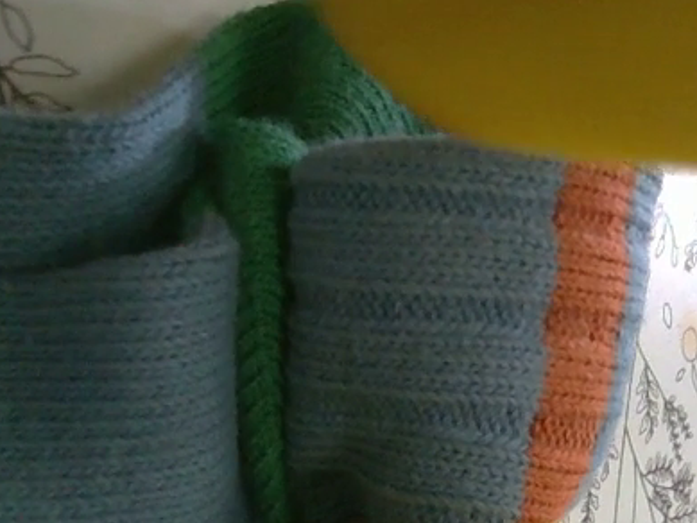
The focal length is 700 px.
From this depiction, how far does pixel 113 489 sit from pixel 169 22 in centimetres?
6.1

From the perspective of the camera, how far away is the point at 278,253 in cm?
8.1

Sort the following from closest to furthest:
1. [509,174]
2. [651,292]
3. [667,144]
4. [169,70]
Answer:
[667,144] < [509,174] < [169,70] < [651,292]

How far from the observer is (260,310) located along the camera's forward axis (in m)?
0.079

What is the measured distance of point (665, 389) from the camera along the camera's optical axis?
6.52 inches

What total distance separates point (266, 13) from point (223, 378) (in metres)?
0.048

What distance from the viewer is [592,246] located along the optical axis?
71 mm

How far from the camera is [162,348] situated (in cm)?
7.0

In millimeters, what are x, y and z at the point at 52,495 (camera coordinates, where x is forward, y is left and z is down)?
(67, 27, 22)

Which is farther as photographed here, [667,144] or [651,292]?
[651,292]

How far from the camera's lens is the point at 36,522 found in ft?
0.216

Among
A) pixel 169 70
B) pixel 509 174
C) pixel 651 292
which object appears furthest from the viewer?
pixel 651 292

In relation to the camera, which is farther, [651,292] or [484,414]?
[651,292]

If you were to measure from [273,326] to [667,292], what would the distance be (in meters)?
0.126

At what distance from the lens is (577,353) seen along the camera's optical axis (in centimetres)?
7.1

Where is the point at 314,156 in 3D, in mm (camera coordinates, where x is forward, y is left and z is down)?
(78, 4, -11)

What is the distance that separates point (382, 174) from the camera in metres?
0.072

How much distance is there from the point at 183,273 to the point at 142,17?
4.2 centimetres

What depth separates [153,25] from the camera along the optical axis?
0.096 metres

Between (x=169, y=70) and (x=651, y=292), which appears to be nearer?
(x=169, y=70)

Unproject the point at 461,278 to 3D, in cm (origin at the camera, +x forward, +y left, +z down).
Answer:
(7.0, -1.1, 0.2)

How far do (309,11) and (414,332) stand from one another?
0.043 m
